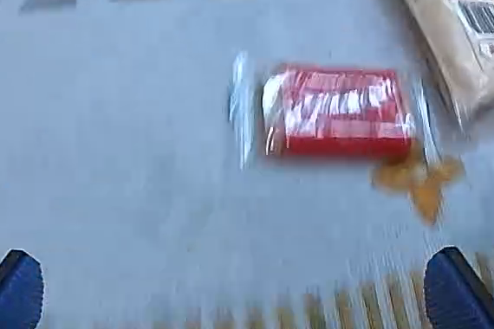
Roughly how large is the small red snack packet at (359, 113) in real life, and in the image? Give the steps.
Actual size ≈ 6.0 cm
Opposite edges: (263, 109), (415, 116)
Apparent size = √((415 - 263)² + (116 - 109)²) = 152 px
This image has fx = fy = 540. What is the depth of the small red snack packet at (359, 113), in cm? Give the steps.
Distance = focal length · actual size / apparent size = 540 · 6.0 / 152 = 21.3 cm
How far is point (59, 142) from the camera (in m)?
0.19
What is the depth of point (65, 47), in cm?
20.8
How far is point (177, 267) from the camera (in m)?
0.17
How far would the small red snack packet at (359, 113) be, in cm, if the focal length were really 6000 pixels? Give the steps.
Distance = focal length · actual size / apparent size = 6000 · 6.0 / 152 = 236.8 cm
